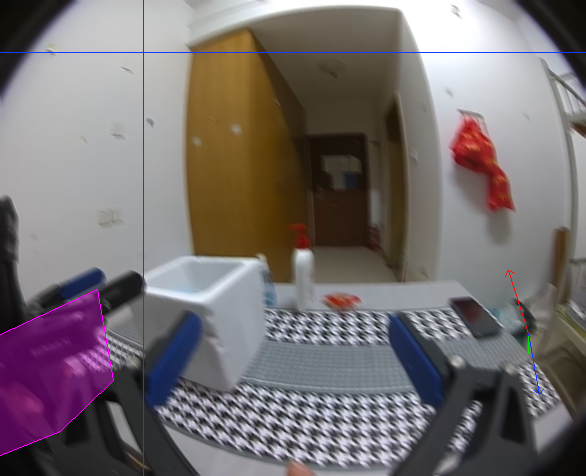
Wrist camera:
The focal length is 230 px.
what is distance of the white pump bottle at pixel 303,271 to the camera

~0.488 meters

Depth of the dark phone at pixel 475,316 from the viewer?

~0.363 meters

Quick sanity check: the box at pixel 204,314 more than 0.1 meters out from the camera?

Yes

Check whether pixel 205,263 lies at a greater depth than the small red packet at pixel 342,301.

No

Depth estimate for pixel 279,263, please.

~2.224 meters

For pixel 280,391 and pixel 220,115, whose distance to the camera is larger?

Pixel 220,115

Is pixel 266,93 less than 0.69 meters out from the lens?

No

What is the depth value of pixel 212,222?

~1.669 meters

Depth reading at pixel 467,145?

~0.926 meters

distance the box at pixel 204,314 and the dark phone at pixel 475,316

~0.529 meters

